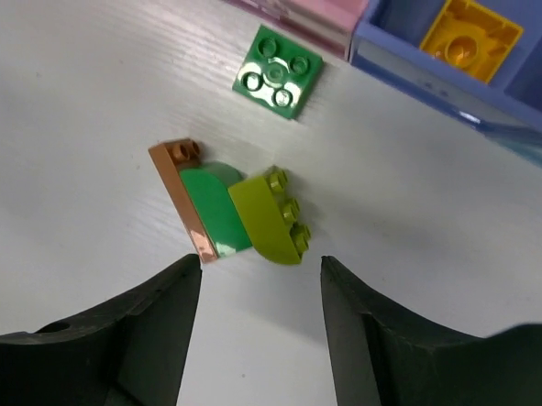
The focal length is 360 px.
**Suppose the orange-yellow lego at <471, 38> gets flicked horizontally so it leaves the picture as soon as possible. Does it go right or left?**
Right.

**For the green brick at <215, 209> to have a larger x coordinate than the orange-yellow lego at <471, 38>, which way must the x-axis increase across the image: left or right?**
Left.

**Reading the photo as a north-up map, which of the green brick at <215, 209> or the green square lego at <276, 72> would you reach first when walking in from its northern edge?**
The green square lego.

